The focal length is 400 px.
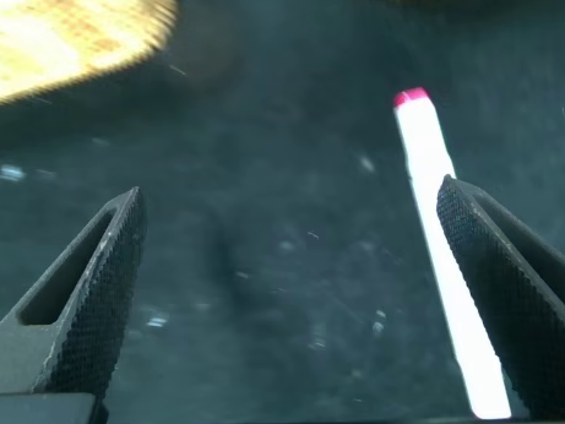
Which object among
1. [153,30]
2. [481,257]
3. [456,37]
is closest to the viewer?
[481,257]

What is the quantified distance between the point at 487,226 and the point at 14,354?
10.2 centimetres

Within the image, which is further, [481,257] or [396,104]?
[396,104]

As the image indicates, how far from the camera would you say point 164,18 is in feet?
0.553

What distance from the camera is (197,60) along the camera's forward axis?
6.80 inches

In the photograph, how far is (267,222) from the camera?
17.7 cm

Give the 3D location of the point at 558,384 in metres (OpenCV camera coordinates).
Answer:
(0.050, 0.031, 0.075)

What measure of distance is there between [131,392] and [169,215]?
0.264 feet

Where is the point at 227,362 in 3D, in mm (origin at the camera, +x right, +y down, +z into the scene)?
(-25, 67, 176)

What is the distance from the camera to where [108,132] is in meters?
0.169

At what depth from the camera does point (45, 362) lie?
0.205 feet

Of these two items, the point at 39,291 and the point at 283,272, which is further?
the point at 283,272

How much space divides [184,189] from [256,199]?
3.2 centimetres

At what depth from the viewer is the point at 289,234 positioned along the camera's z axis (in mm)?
178

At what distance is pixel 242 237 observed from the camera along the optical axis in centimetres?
17.6

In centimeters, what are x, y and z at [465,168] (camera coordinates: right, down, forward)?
(8.4, -2.0, 18.7)

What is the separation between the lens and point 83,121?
168 millimetres

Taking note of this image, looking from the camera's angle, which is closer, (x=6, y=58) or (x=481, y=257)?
(x=481, y=257)

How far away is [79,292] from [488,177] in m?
0.179

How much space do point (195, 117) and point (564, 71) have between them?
0.174 meters

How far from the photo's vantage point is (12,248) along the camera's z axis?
0.541 feet

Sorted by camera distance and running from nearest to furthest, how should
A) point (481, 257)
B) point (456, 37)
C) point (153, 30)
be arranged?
point (481, 257) → point (153, 30) → point (456, 37)

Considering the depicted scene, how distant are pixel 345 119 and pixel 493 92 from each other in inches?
2.81
